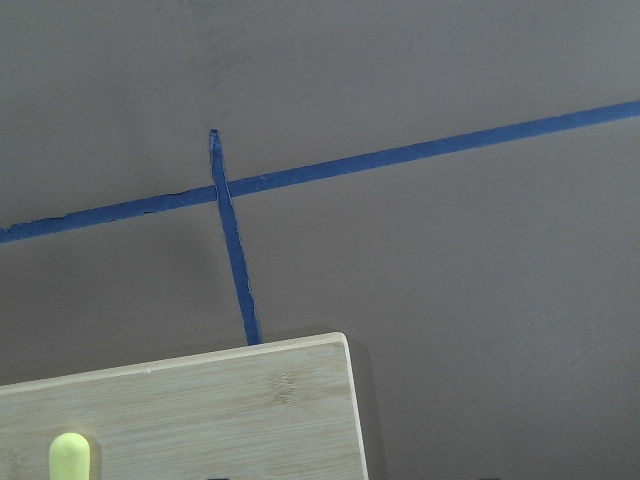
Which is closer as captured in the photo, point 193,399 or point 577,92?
point 193,399

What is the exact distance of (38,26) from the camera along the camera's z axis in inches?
11.20

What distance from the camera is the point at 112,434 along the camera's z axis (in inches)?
10.97

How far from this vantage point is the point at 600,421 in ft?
1.021

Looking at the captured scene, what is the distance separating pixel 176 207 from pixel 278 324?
9.8 cm

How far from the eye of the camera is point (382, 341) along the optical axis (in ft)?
0.990

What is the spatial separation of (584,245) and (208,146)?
25.3cm

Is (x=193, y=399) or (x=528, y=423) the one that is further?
(x=528, y=423)

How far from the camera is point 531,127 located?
30.2 centimetres

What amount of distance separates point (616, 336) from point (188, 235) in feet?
0.950

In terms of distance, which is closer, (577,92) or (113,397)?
(113,397)

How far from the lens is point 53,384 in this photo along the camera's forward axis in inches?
10.89

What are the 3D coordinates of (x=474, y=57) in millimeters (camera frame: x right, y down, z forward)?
(99, -119, 299)

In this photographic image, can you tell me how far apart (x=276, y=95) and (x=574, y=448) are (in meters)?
0.305

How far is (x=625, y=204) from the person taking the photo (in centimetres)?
30.7

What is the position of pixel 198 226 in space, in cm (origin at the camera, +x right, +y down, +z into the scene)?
(-7.7, -1.0, 29.3)

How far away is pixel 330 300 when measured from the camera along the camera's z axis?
299mm

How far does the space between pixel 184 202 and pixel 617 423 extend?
12.68 inches

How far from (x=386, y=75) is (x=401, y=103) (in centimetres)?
2.0

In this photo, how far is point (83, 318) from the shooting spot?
0.291 m

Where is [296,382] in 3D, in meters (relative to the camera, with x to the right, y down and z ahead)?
(-0.015, 0.085, 0.284)
